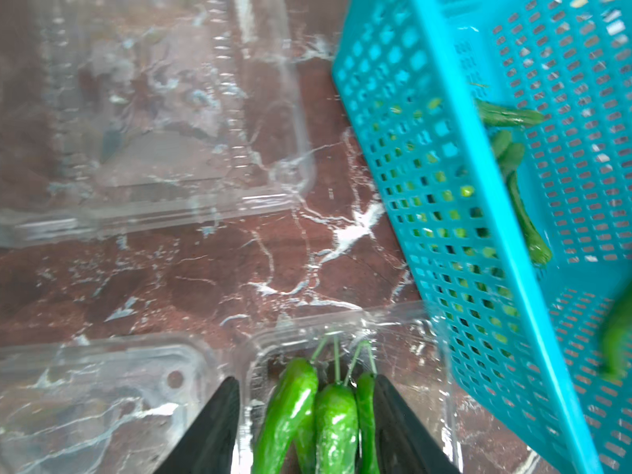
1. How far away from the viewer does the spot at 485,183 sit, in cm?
About 12.0 centimeters
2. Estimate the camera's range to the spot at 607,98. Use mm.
About 249 millimeters
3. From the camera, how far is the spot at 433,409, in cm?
About 23.1 centimeters
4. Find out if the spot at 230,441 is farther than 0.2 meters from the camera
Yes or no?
No
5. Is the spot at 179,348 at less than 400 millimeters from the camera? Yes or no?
Yes
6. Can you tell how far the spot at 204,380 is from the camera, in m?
About 0.156 meters
